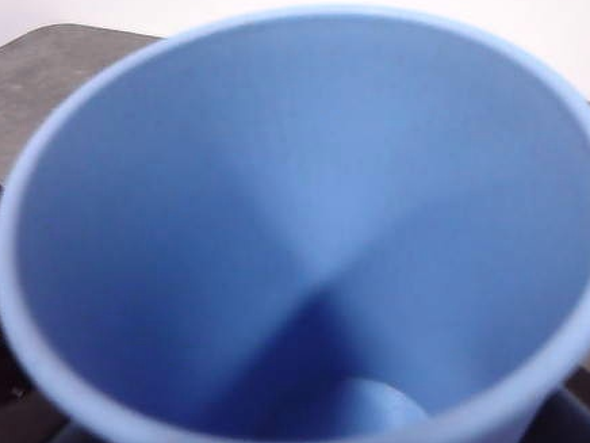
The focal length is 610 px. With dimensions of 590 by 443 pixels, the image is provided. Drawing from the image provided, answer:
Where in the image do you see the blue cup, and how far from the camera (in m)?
(320, 245), 0.134 m

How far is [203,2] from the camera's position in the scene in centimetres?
89.8

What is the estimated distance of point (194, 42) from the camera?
0.100m

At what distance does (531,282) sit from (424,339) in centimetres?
4.9

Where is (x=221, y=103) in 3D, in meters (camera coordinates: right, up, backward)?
(-0.013, 0.021, -0.108)

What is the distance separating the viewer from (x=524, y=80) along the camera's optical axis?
0.282 ft

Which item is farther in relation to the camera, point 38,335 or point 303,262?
point 303,262

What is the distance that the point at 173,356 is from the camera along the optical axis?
119 millimetres

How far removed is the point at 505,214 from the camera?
100mm

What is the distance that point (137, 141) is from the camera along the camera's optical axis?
0.101 metres

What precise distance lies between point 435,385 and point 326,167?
0.196 feet

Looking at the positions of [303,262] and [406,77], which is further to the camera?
[303,262]

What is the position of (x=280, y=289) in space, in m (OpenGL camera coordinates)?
(-0.003, -0.015, -0.139)

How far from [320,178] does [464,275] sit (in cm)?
3.5

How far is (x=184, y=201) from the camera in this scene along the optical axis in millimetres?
113

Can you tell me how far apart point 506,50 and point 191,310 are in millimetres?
76

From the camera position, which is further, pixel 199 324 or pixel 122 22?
pixel 122 22

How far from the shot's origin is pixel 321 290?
0.142m
